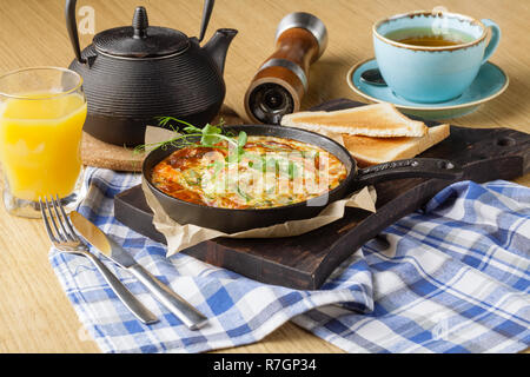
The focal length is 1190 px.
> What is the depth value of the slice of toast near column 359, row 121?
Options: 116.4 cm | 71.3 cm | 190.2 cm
116.4 cm
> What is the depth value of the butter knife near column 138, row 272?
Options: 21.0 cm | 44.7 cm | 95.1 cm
95.1 cm
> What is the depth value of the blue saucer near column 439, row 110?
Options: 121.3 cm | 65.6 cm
121.3 cm
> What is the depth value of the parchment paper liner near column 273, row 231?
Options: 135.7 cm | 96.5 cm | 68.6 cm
96.5 cm
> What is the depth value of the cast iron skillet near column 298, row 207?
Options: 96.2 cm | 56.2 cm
96.2 cm
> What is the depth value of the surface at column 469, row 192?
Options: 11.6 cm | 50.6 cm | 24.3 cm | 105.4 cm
105.4 cm
